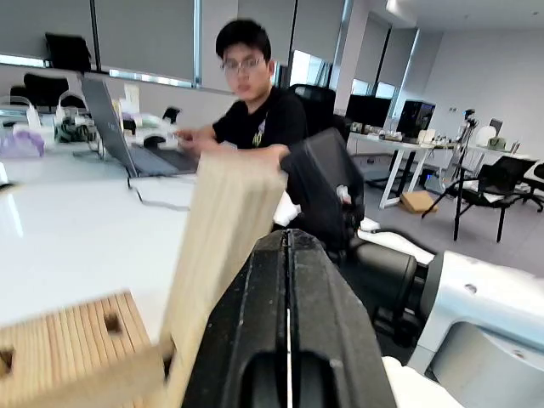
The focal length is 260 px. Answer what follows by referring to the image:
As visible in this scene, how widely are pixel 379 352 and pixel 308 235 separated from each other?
0.127 ft

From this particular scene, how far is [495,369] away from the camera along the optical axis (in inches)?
5.67

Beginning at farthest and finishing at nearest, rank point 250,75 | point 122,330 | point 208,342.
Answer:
1. point 250,75
2. point 122,330
3. point 208,342

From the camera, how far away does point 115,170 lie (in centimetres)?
76.3

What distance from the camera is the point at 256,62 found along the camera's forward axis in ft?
3.026

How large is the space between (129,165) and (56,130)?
1.401 feet

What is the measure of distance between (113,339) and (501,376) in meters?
0.280

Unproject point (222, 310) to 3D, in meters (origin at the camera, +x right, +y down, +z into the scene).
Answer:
(-0.014, 0.021, 0.061)

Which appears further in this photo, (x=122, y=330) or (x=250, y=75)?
(x=250, y=75)

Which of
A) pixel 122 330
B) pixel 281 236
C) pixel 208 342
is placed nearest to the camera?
pixel 208 342

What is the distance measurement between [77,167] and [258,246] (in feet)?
2.930

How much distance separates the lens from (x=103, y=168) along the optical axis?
2.479 ft

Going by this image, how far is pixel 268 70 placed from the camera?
3.187ft

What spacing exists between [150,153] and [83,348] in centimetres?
86.7

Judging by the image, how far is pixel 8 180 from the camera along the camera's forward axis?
59.4 cm

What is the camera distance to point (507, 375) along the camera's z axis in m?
0.141

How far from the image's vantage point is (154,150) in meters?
0.986

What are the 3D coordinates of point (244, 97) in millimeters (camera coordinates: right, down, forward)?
(-143, -478, 998)

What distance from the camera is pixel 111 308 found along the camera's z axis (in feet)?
0.841

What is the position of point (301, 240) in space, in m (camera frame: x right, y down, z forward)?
(0.006, 0.006, 0.080)

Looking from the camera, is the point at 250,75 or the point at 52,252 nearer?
the point at 52,252

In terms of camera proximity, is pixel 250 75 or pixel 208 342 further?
pixel 250 75

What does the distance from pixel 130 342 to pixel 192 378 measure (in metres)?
0.218
